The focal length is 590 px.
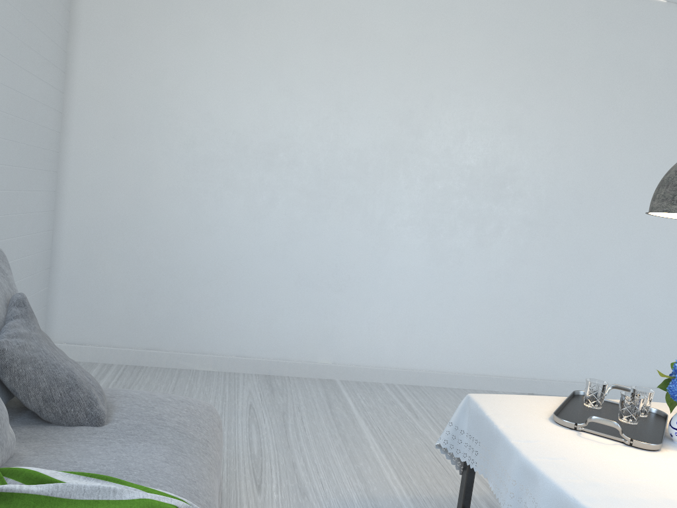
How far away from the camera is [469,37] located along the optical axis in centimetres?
491

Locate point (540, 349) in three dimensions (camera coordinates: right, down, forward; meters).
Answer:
(1.85, 0.78, 5.37)

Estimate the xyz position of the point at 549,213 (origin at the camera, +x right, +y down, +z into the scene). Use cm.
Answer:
(188, -45, 523)

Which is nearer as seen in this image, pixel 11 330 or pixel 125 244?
pixel 11 330

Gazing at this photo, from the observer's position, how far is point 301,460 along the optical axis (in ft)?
11.0

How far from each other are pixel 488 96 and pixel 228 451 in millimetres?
3553

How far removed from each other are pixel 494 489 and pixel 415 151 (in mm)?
3302

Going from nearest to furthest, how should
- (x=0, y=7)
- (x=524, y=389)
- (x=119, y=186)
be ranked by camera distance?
(x=0, y=7), (x=119, y=186), (x=524, y=389)

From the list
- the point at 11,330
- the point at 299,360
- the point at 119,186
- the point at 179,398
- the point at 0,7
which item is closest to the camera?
the point at 11,330

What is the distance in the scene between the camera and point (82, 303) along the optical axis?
4.61 metres

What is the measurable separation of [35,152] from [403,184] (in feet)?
9.13

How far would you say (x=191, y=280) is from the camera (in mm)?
4738

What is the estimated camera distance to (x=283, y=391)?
4.55 metres

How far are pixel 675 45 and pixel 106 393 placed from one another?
5472 mm

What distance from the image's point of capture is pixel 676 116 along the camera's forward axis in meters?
5.34

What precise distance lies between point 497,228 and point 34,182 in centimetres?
366

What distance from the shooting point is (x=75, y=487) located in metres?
1.64

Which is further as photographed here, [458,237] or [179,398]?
[458,237]

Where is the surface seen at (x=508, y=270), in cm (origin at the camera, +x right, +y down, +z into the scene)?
(152, 6, 522)

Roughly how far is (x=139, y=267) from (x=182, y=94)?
55.0 inches

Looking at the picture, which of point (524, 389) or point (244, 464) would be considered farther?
point (524, 389)

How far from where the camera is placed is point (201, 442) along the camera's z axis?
234 cm

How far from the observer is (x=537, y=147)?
16.8 ft
